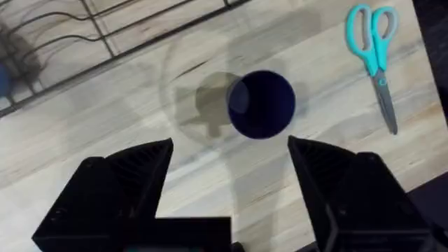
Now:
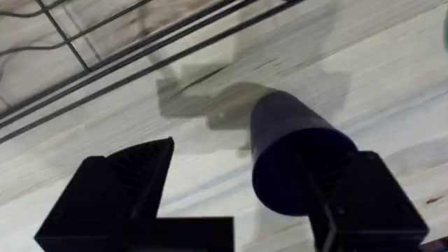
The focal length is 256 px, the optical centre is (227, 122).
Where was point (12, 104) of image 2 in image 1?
[47, 87]
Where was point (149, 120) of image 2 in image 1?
[151, 100]
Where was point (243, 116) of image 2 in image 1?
[221, 97]
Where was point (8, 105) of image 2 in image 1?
[44, 88]
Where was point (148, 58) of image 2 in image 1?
[153, 52]
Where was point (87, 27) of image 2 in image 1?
[115, 30]
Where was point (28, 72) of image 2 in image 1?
[65, 62]
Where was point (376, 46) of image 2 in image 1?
[305, 48]
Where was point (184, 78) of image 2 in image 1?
[178, 68]
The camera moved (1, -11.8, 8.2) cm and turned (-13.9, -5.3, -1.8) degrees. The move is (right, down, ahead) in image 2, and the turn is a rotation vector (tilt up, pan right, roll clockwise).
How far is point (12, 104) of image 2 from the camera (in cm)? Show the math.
Match in image 1: (47, 87)
Lens distortion: small
Corrected for the turn = (47, 87) rotated by (13.9, 5.3, 1.8) degrees = (72, 19)
Disparity in y = 19 − 104 = -85 px
Pixels from centre = 19 − 122 = -103 px
Depth = (focal length × move down − pixels from centre × move ahead) / disparity = (256 × (-11.8) − (-103) × 8.2) / (-85) = (-3020.8 − (-844.6)) / (-85) = -2176.2 / (-85) = 25.6 cm
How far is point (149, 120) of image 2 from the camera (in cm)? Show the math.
Match in image 1: (151, 100)
Lens distortion: small
Corrected for the turn = (151, 100) rotated by (13.9, 5.3, 1.8) degrees = (175, 34)
Disparity in y = 34 − 120 = -86 px
Pixels from centre = 34 − 122 = -88 px
Depth = (focal length × move down − pixels from centre × move ahead) / disparity = (256 × (-11.8) − (-88) × 8.2) / (-86) = (-3020.8 − (-721.6)) / (-86) = -2299.2 / (-86) = 26.7 cm
